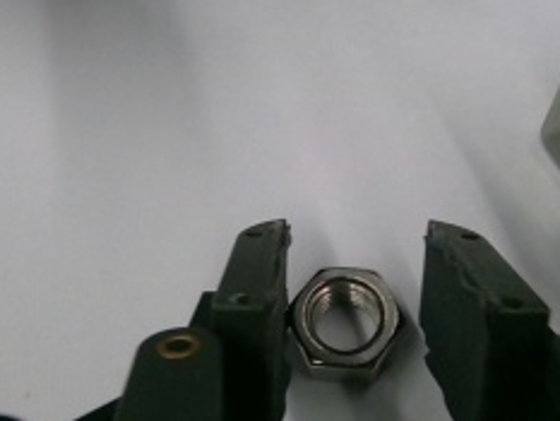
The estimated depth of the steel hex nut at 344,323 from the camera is 107 mm.
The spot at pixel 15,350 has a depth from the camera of 117 mm.
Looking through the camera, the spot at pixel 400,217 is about 123 mm away.
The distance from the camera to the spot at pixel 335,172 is 132 mm.
